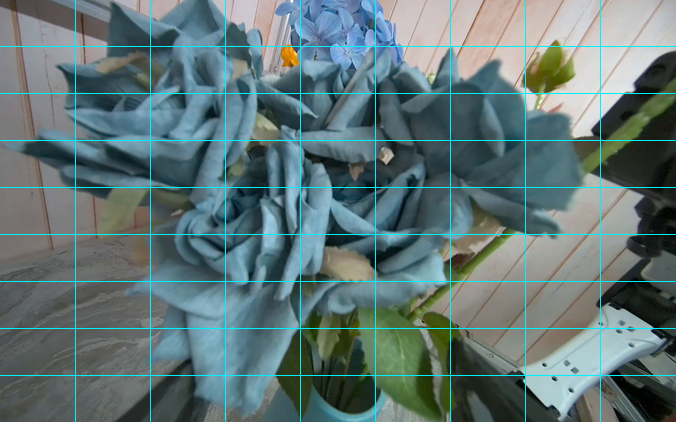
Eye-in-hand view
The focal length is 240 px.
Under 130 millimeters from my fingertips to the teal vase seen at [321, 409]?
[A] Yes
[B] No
[A]
